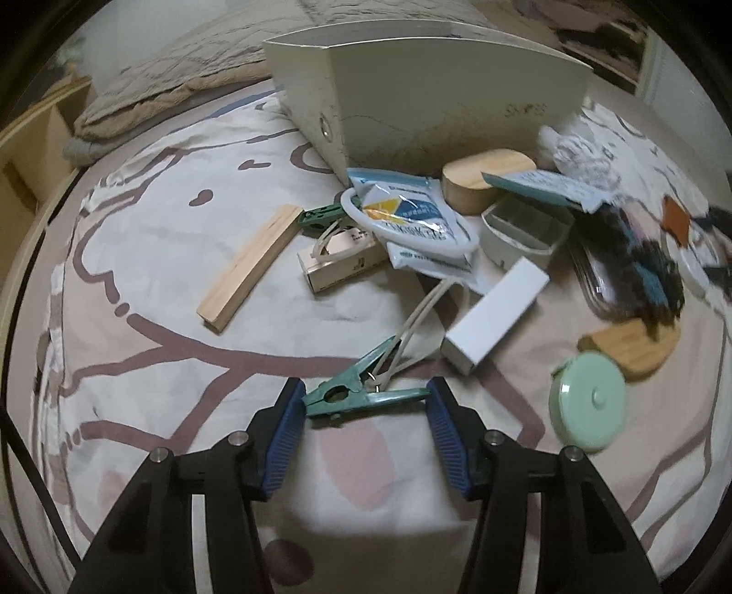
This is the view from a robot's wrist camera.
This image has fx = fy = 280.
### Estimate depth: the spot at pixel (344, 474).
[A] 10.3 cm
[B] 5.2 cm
[A]

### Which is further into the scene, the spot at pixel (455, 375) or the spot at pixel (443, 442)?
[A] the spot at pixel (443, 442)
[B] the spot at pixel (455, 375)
[B]

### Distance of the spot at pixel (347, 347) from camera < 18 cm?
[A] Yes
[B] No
[A]

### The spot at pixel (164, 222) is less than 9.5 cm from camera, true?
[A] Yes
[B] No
[B]

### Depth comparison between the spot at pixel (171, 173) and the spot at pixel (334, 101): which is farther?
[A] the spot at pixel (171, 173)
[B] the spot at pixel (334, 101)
[A]

